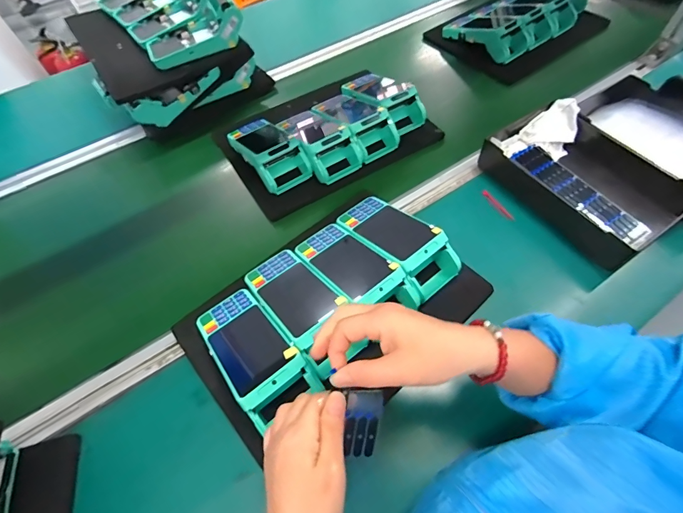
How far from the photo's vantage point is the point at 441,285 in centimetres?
46.6

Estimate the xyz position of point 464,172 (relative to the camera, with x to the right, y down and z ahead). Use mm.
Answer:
(199, -135, 585)

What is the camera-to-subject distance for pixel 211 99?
70.2 centimetres

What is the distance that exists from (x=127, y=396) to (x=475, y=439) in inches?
16.98

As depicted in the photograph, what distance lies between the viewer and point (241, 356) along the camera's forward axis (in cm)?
39.0

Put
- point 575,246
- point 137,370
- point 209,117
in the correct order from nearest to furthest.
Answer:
point 137,370 < point 575,246 < point 209,117

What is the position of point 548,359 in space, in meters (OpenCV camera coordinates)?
(0.165, 0.082, 0.287)

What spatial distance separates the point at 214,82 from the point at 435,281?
0.539 meters

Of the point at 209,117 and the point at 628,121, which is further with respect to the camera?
the point at 209,117

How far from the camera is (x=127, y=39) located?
68.3cm

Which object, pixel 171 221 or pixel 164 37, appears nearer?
pixel 164 37

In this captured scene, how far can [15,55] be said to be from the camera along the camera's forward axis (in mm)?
1314

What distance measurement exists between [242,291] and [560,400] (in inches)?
13.84

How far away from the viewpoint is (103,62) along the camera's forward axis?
629 millimetres

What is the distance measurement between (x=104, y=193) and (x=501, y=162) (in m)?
0.855

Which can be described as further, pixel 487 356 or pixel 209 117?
pixel 209 117

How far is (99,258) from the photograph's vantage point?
90.2 cm

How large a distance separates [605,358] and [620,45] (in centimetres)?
83.6

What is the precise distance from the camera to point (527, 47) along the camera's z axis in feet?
2.428

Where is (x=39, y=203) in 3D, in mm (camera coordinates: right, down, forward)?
(-646, -114, 773)

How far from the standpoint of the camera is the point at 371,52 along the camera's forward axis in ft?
4.125

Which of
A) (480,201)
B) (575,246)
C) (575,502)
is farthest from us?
(480,201)

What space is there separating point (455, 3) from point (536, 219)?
0.768 metres
